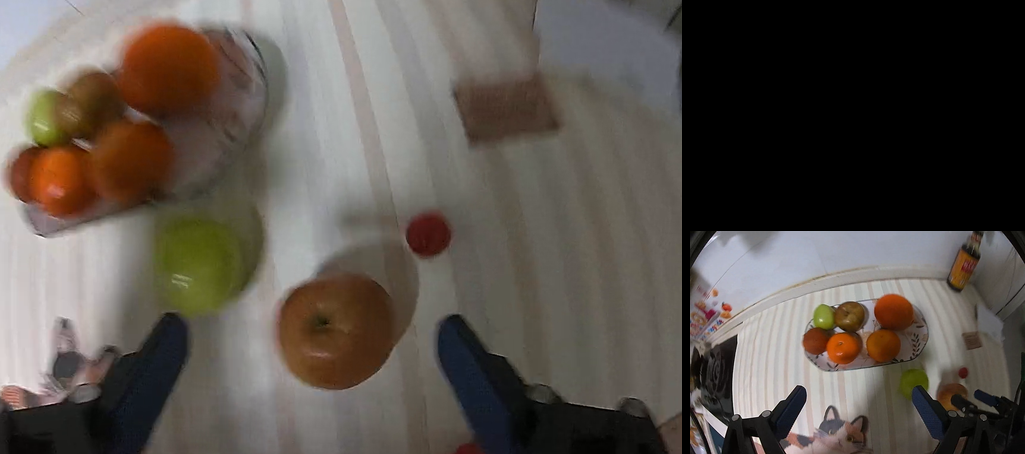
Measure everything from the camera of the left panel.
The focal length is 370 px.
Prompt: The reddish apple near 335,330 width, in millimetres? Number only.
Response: 60

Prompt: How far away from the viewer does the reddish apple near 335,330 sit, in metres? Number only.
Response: 0.163

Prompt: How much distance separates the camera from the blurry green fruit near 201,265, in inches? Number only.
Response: 7.8

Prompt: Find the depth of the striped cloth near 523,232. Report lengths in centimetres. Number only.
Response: 20.3

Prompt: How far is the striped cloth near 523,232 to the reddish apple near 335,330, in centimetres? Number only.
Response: 13.5

